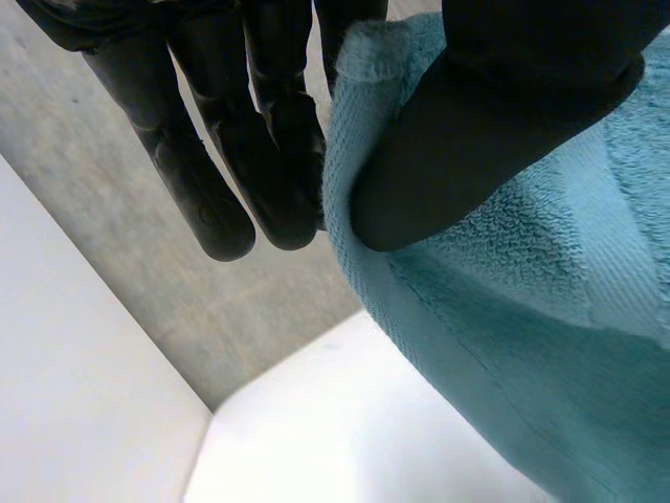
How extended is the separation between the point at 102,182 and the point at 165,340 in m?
0.246

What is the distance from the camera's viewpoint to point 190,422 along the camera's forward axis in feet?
1.859

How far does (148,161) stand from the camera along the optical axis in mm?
572

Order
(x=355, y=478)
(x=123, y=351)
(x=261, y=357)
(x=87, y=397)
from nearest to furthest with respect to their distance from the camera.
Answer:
(x=355, y=478)
(x=87, y=397)
(x=123, y=351)
(x=261, y=357)

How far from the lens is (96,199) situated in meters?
0.576

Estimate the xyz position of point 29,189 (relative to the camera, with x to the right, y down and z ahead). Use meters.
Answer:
(-0.425, -0.091, 0.565)

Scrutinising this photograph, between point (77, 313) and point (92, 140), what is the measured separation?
238 millimetres

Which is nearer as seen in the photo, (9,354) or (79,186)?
(9,354)

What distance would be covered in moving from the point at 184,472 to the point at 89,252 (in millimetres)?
332

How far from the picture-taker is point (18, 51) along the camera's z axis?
1.745ft

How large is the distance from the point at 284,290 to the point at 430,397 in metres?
0.312

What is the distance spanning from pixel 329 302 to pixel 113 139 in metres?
0.383

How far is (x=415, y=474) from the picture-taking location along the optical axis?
1.012ft

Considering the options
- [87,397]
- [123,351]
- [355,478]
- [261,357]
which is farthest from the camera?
[261,357]

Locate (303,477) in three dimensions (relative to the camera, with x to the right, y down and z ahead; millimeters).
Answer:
(-31, 207, 379)

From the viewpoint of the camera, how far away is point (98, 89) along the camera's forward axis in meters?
0.548

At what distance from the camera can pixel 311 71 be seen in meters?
0.564

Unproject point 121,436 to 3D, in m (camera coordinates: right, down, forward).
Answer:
(-0.232, 0.197, 0.441)

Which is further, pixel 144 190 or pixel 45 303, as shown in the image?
pixel 144 190

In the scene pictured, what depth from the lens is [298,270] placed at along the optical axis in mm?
620

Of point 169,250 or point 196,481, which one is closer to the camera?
point 196,481

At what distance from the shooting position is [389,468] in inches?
12.93

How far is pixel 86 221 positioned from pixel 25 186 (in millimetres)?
83
